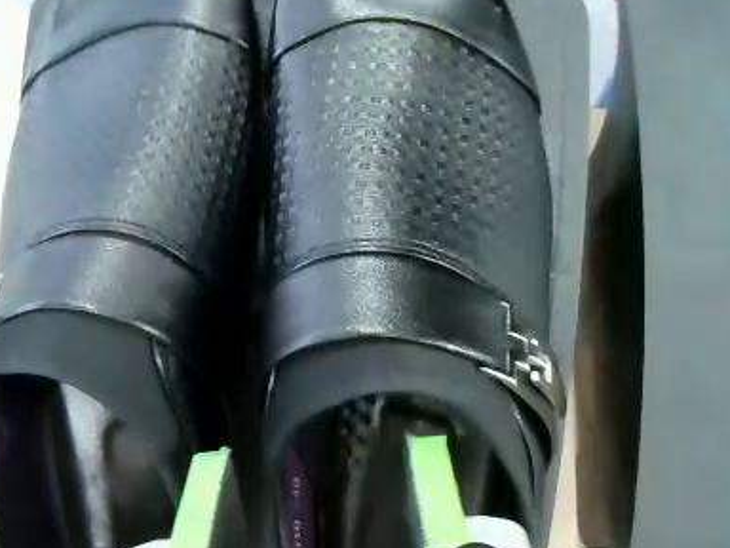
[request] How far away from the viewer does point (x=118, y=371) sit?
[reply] Its depth is about 15.0 cm.
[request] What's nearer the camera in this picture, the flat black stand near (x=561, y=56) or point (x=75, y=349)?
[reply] Point (x=75, y=349).
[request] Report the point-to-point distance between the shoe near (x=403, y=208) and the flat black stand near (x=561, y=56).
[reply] Looks like 11.1 cm.
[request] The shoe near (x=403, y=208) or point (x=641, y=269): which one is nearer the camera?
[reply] Closer: the shoe near (x=403, y=208)
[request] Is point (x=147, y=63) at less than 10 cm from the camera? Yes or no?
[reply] No.
